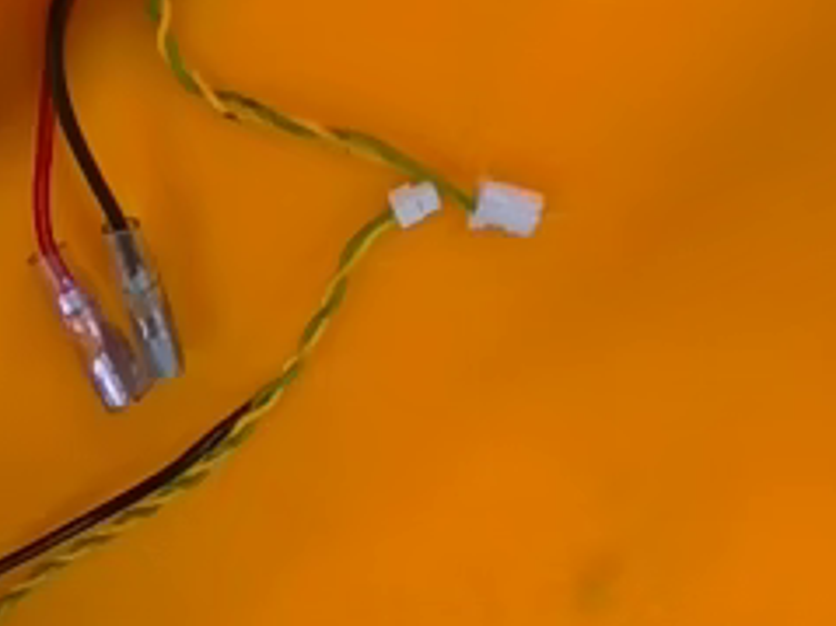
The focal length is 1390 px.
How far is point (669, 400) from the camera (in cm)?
18.6
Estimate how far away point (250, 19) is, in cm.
16.6
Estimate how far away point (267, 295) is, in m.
0.180
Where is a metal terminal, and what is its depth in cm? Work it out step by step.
Pixel: (138, 292)
Opposite edges: (122, 233), (169, 376)
Size in the image = √((169 - 122)² + (376 - 233)²) = 151 px
Real size ≈ 2.0 cm
Distance from the camera = focal length · real size / size in the image = 1390 · 2.0 / 151 = 18.4 cm
